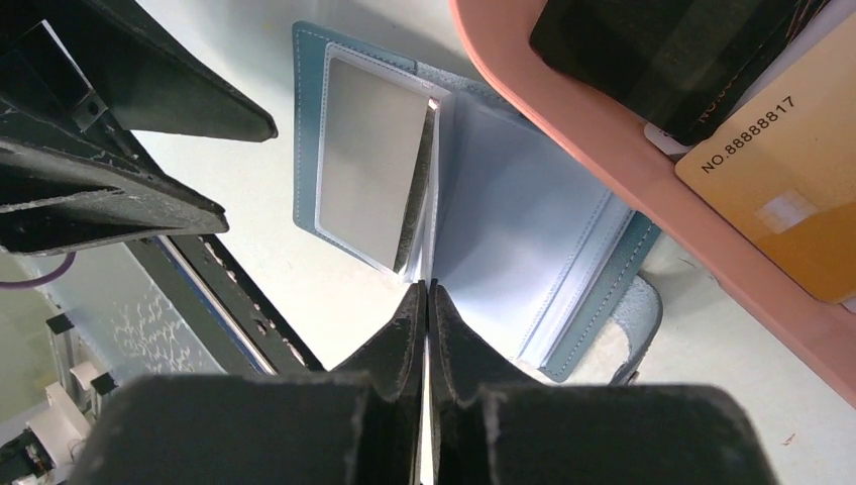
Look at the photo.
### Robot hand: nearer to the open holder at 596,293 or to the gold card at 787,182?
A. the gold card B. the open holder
B

